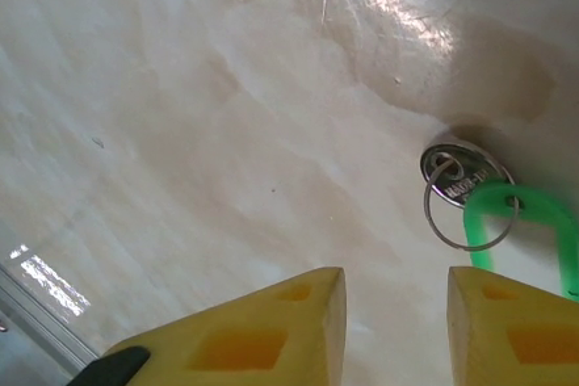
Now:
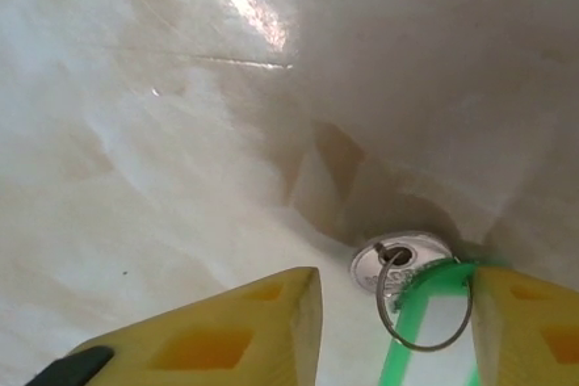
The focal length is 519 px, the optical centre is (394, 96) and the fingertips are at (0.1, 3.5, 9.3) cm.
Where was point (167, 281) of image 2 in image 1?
[300, 191]
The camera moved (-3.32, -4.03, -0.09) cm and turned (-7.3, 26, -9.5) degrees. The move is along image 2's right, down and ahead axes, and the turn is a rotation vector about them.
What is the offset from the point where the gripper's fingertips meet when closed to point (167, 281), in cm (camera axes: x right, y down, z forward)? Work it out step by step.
Match in image 1: (300, 191)
Lens distortion: small
With the camera's turn undone = (300, 191) rotated by (7.3, -26, 9.5) degrees = (5, 94)
Shift in y = 94 - 281 = -187 px
Pixels from centre = 94 - 96 = -2 px
Depth = (focal length * move down - pixels from centre * move ahead) / shift = (519 * (-4.03) - (-2) * (-0.09)) / (-187) = (-2091.57 - 0.18) / (-187) = -2091.75 / (-187) = 11.2 cm
Right of the camera = (x - centre x) * depth / focal length = (167 - 394) * 11.2 / 519 = -4.9 cm
Down from the camera = (y - centre y) * depth / focal length = (281 - 96) * 11.2 / 519 = 4.0 cm
From the fingertips = (right, down, depth) - fingertips = (-4.9, 4.0, 11.2) - (0.1, 3.5, 9.3) = (-5.0, 0.5, 1.9) cm
Is that point where the fingertips would close? no
